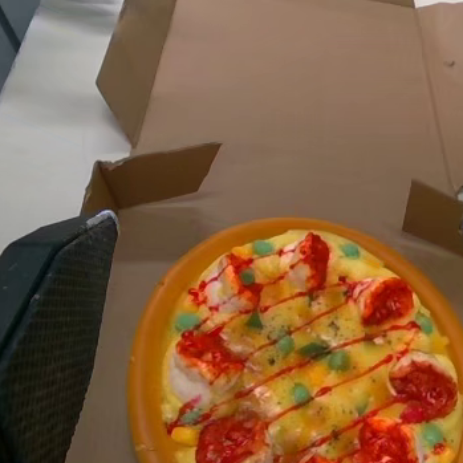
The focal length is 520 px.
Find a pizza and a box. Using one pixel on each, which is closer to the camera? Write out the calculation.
Pizza: pixel (309, 374), depth ≈ 24.5 cm
Box: pixel (276, 81), depth ≈ 38.2 cm
Comparison: 24.5 < 38.2
Closer to the camera: pizza
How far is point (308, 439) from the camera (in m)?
0.227
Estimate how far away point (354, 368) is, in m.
0.250
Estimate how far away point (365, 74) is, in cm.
40.0
